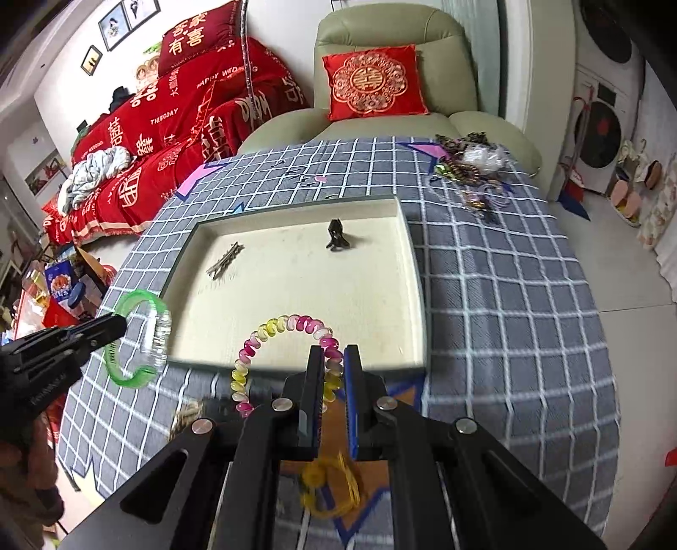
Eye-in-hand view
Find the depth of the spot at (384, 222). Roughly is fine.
The depth is 319mm.

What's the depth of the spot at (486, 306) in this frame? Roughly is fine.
Roughly 229mm.

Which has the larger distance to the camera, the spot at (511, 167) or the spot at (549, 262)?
The spot at (511, 167) lies farther out.

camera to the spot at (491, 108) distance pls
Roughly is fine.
835mm or so.

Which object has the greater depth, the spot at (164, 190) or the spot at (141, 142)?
I'd go with the spot at (141, 142).

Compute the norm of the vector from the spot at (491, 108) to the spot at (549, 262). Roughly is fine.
Straight line: 1124mm.

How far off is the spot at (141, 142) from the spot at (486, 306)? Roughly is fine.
It comes to 2253mm.

